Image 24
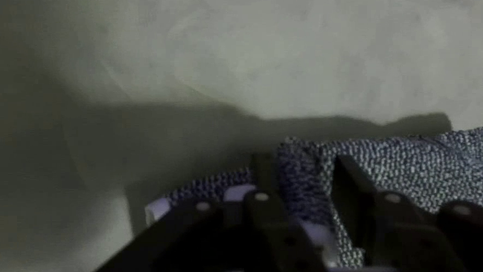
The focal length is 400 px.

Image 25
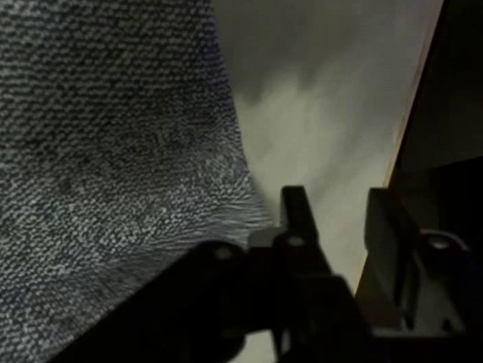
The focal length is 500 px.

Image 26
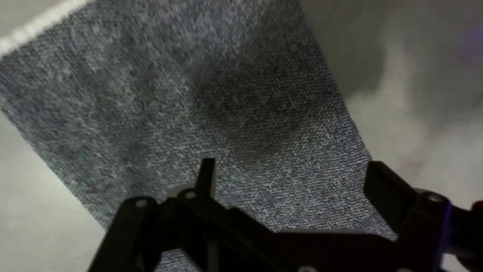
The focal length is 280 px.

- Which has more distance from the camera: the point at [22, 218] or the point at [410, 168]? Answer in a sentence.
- In terms of distance to the camera, between the point at [410, 168] and the point at [22, 218] the larger belongs to the point at [410, 168].
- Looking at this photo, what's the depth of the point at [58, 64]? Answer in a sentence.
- From where the picture was taken, the point at [58, 64] is about 20.5 cm away.
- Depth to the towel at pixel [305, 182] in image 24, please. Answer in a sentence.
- The camera is separated from the towel at pixel [305, 182] in image 24 by 18.2 cm.
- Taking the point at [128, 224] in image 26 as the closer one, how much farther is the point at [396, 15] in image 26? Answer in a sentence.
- Measured from the camera, the point at [396, 15] in image 26 sits behind the point at [128, 224] in image 26 by 16.2 cm.
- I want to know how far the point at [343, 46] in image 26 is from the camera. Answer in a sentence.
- The estimated depth of the point at [343, 46] in image 26 from the camera is 25.3 cm.
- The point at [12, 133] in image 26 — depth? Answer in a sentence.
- The point at [12, 133] in image 26 appears at a camera distance of 21.3 cm.
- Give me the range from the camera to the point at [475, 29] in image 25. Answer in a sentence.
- The scene depth at the point at [475, 29] in image 25 is 35.3 cm.
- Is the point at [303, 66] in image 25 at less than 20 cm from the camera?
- No.
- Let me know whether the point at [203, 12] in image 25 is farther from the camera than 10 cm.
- Yes.
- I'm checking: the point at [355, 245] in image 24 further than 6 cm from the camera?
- Yes.
